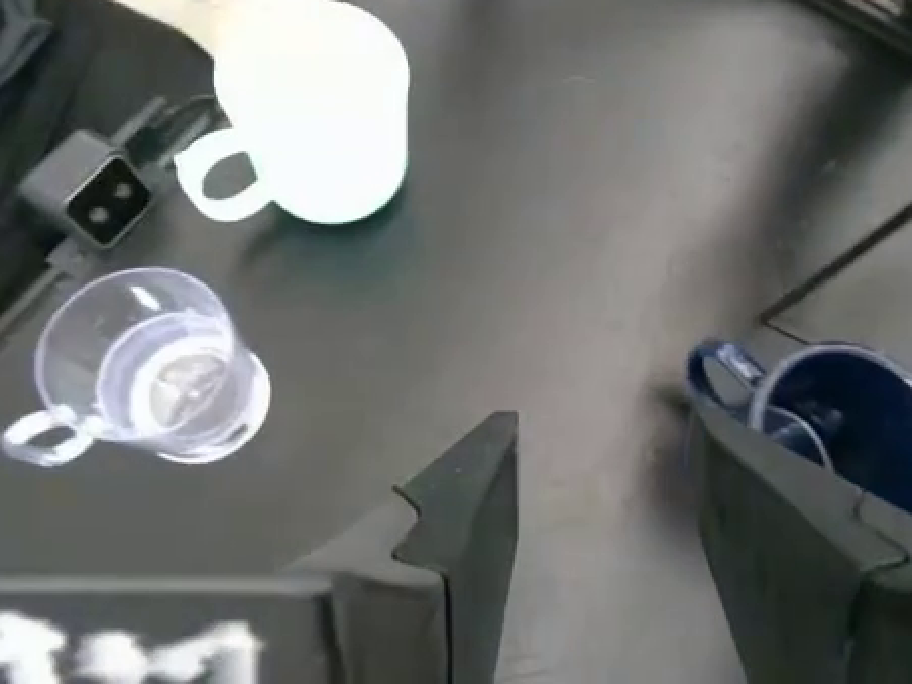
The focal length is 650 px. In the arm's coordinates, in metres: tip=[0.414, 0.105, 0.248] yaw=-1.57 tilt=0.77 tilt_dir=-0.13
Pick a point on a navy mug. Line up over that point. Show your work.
Navy mug: pixel (844, 392)
Going straight down, the gripper lands at: (496, 546)
Gap right in the picture ≈ 0.170 m
Gap up in the picture ≈ 0.072 m
Picture right, in the arm's axes = (cos(yaw), sin(yaw)) = (cos(-1.57), sin(-1.57)) = (0.001, -1.000)
Picture up, in the arm's axes = (-sin(yaw), cos(yaw)) = (1.000, 0.001)
Move = gap right × picture right + gap up × picture up = 0.170 × (0.001, -1.000) + 0.072 × (1.000, 0.001) = (0.072, -0.170) m
Target = tip + move = (0.414, 0.105) + (0.072, -0.170) = (0.486, -0.065) m
Distance to move = √(0.072² + (-0.170)²) = 0.185 m
Lined up already (within 0.02 m)? 0.185 ≥ 0.02, so no
